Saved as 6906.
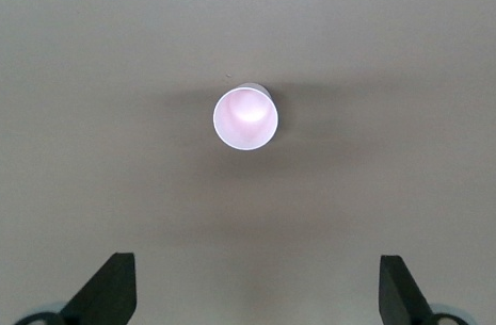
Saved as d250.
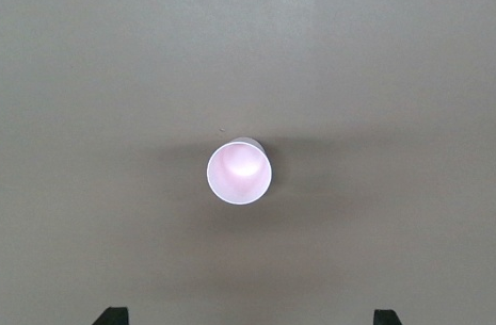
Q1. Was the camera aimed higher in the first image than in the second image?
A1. no

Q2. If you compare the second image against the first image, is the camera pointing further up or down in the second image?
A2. up

